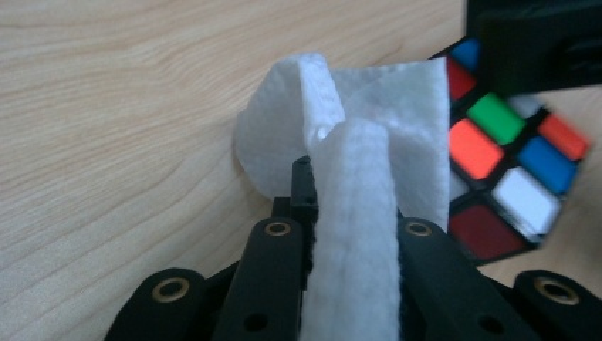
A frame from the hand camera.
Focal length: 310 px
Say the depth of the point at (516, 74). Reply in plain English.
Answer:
That's 8.1 cm.
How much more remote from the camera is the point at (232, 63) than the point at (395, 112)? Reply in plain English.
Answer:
About 6.9 cm.
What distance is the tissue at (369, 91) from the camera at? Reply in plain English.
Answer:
Roughly 8.2 cm.
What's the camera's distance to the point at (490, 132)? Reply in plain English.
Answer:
Roughly 8.9 cm.
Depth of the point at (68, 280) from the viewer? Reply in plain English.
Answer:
Close to 9.0 cm.
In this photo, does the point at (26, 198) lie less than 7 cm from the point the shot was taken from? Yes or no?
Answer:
no
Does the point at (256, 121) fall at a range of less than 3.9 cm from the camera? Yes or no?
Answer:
no
